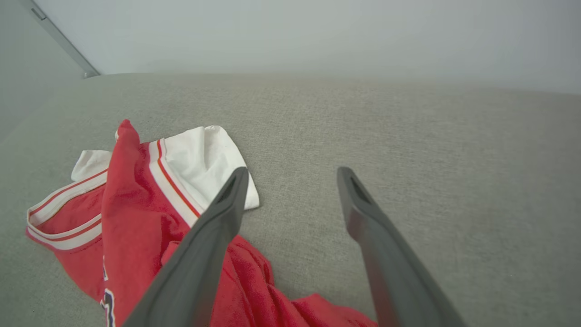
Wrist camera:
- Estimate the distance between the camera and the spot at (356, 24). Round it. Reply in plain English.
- The depth is 42 centimetres.
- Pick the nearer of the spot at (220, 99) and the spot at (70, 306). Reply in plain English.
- The closer one is the spot at (70, 306).
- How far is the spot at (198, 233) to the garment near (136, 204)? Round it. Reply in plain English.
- roughly 16 centimetres
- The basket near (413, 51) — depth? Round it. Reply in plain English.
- The camera can't see the basket from here.
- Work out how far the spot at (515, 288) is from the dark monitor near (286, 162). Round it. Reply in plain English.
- I can't find the dark monitor in this picture.
